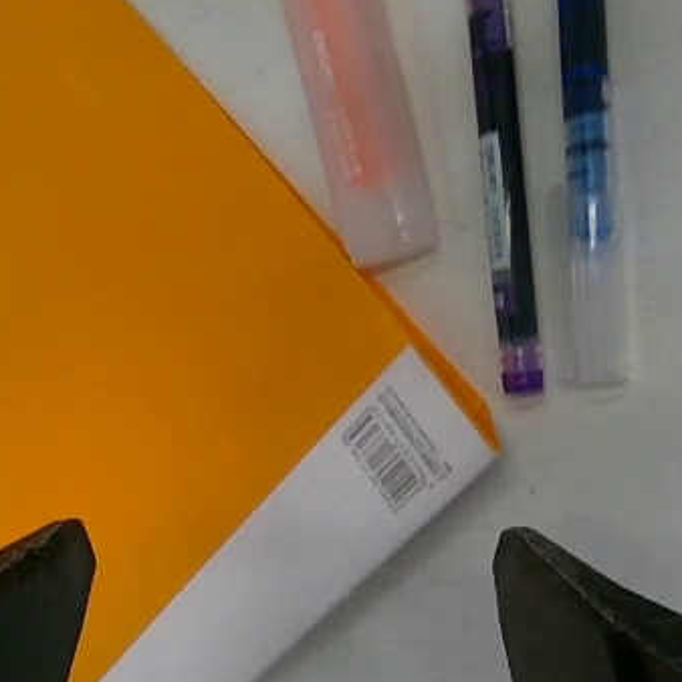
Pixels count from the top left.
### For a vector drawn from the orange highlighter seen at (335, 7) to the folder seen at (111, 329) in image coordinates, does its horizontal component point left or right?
left

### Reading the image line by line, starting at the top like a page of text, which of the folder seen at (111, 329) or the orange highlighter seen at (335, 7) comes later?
the folder

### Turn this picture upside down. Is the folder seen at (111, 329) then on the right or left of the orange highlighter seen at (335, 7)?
right

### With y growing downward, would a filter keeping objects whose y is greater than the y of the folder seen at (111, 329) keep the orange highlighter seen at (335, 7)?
no

